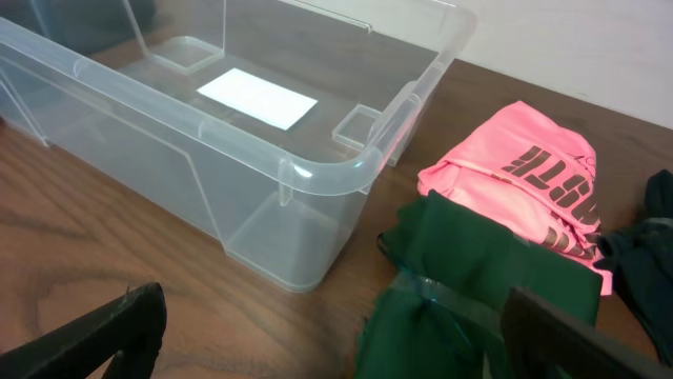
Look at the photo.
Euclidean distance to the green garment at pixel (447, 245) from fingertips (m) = 0.147
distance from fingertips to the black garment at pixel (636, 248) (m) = 0.303
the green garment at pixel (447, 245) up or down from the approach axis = down
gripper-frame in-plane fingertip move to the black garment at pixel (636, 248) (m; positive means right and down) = 0.244, 0.087
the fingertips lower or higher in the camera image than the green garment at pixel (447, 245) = lower
